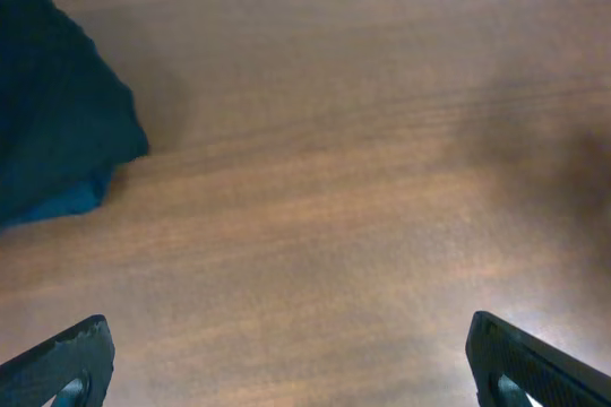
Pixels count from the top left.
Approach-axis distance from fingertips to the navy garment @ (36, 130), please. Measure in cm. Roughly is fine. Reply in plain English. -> The forward offset of the navy garment @ (36, 130) from the gripper's fingertips along the gripper's pointing direction is 25 centimeters.
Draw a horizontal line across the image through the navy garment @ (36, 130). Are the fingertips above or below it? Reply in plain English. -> The fingertips appear below the navy garment @ (36, 130) in the image.
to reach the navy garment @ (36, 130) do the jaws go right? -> No.
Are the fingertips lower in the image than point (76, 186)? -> Yes.
